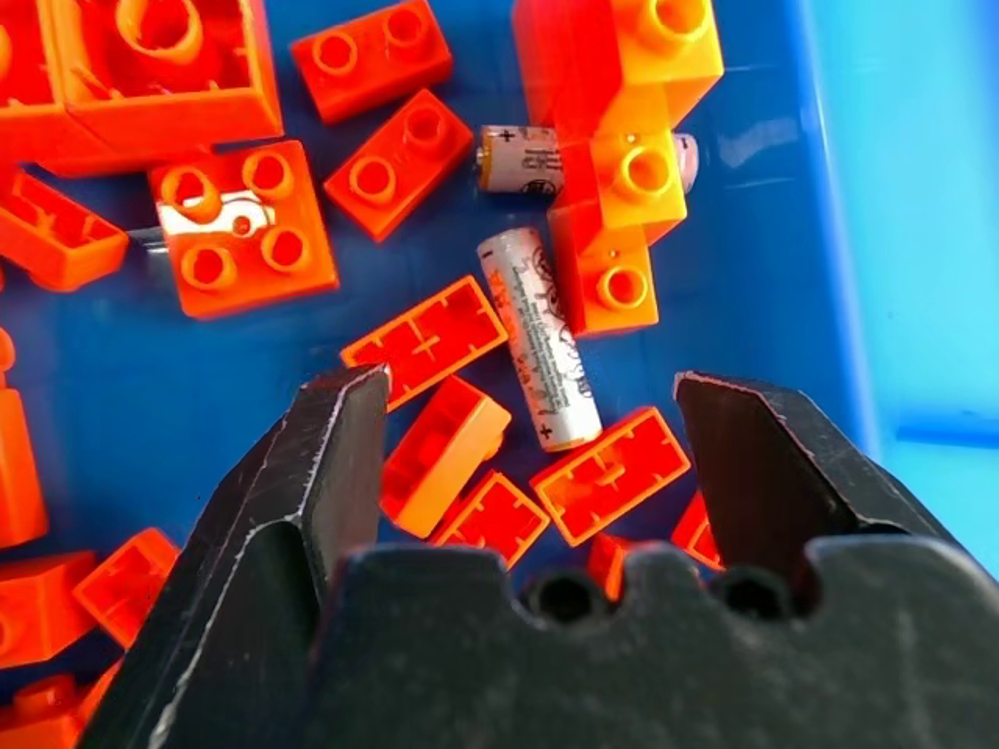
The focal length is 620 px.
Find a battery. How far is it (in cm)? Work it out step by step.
Position in the image: (515, 264)
Edges: (504, 233), (575, 445)
Span in pixels = √((575 - 504)² + (445 - 233)²) = 224 px
True span ≈ 5.1 cm
Distance from the camera = focal length · true span / span in pixels = 620 · 5.1 / 224 = 14.1 cm
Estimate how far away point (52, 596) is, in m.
0.119
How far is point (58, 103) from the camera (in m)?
0.103
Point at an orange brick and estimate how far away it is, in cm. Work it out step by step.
Position in the image: (425, 141)
Edges: (351, 214), (451, 113)
Span in pixels = √((451 - 351)² + (214 - 113)²) = 142 px
True span ≈ 3.3 cm
Distance from the camera = focal length · true span / span in pixels = 620 · 3.3 / 142 = 14.4 cm
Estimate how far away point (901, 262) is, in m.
0.151
